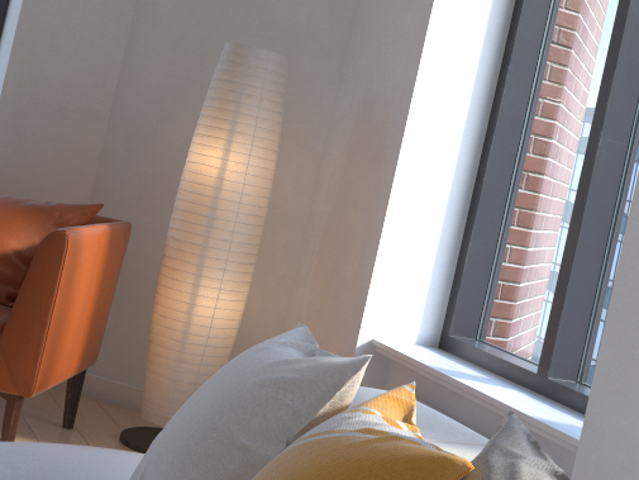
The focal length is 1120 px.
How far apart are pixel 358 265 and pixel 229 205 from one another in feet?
1.72

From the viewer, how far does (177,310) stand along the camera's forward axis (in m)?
4.23

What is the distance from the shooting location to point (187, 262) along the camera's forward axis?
4.22m

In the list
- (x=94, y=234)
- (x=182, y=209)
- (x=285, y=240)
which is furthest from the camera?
(x=285, y=240)

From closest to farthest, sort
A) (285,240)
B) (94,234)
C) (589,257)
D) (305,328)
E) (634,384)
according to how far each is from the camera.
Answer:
(305,328)
(634,384)
(589,257)
(94,234)
(285,240)

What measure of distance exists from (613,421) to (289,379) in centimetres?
114

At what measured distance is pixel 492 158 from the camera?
413cm

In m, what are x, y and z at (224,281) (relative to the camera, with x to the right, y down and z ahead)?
(-0.35, 0.15, 4.23)

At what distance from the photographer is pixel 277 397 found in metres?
1.98

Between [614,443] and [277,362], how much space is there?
1113 mm

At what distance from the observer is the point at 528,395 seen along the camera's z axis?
3.54 m

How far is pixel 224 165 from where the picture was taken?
419 cm

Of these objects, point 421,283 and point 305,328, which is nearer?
point 305,328

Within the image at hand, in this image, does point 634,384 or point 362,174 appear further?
point 362,174

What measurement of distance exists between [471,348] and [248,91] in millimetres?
1252

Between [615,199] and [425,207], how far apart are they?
2.50 feet

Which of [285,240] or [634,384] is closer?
[634,384]

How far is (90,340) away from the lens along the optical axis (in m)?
4.17

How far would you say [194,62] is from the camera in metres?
4.82

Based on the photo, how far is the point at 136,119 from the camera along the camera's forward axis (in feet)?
16.1

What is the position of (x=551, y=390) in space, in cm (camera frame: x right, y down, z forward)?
(74, 48, 357)

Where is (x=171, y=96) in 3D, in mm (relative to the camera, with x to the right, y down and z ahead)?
(-627, -611, 4852)

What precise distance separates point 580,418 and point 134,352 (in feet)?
7.22
